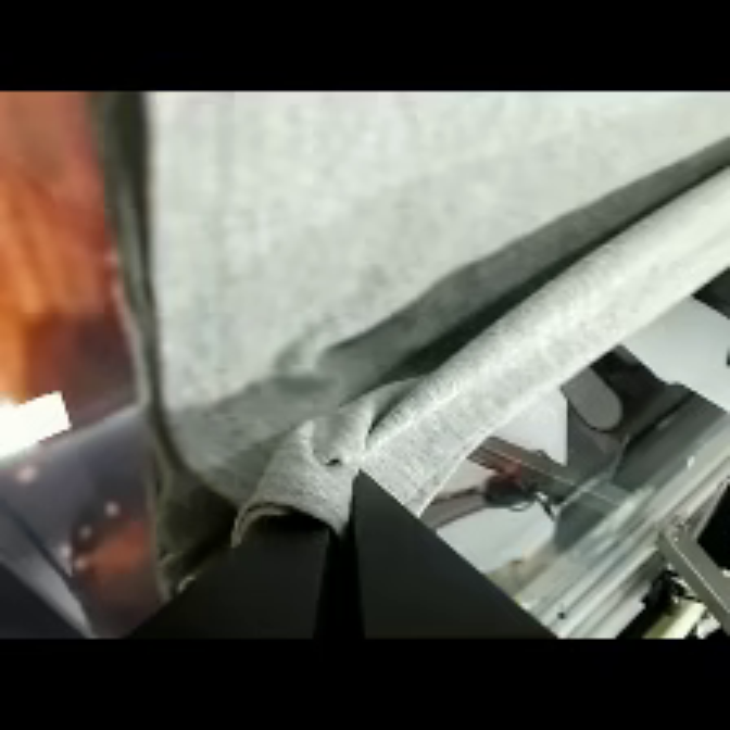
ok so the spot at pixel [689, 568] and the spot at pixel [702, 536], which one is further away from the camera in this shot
The spot at pixel [702, 536]
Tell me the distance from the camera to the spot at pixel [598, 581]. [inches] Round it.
25 inches
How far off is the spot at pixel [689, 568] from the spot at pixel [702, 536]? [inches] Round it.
8 inches
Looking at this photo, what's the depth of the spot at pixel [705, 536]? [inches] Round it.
32 inches
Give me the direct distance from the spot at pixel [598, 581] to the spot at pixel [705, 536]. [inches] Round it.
10 inches
